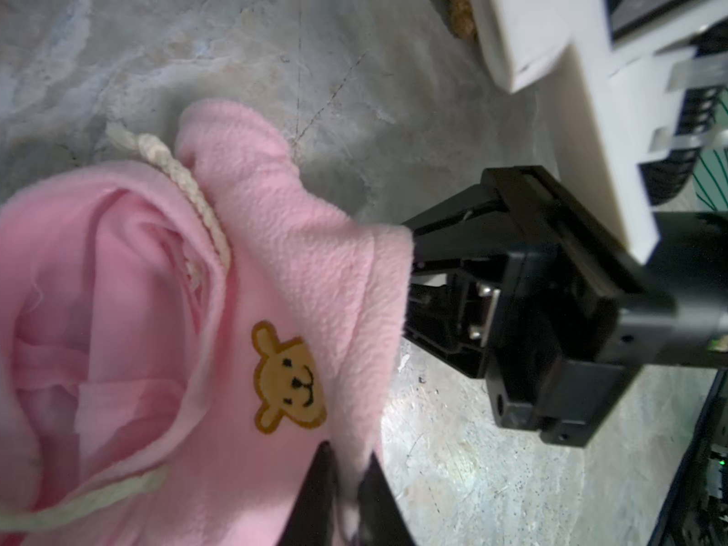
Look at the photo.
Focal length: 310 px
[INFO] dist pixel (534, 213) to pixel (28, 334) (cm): 18.0
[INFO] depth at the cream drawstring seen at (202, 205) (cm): 10.1
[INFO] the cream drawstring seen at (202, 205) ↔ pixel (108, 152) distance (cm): 5.6
